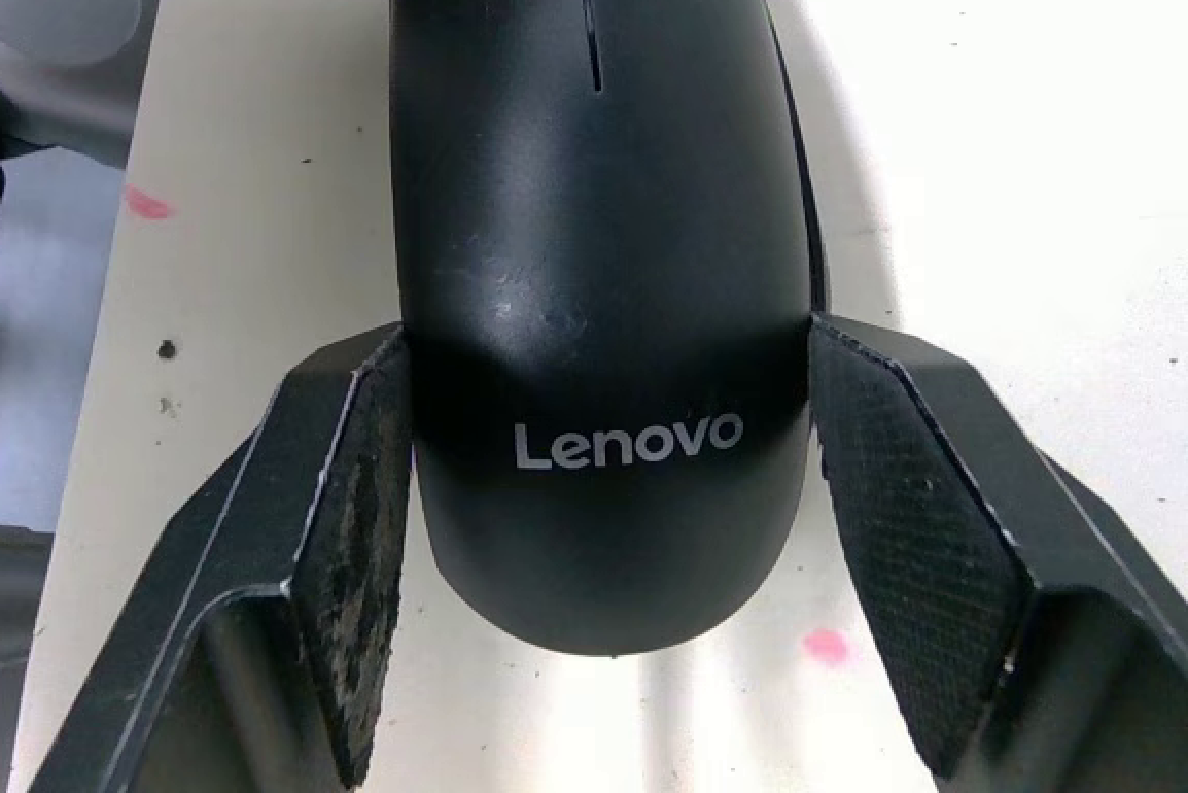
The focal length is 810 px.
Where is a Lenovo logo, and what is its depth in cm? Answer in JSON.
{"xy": [573, 452], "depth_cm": 8.8}
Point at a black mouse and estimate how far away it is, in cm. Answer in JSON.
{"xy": [608, 256], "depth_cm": 9.1}
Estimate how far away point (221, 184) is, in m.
0.143
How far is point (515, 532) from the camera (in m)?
0.091
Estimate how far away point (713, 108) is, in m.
0.099
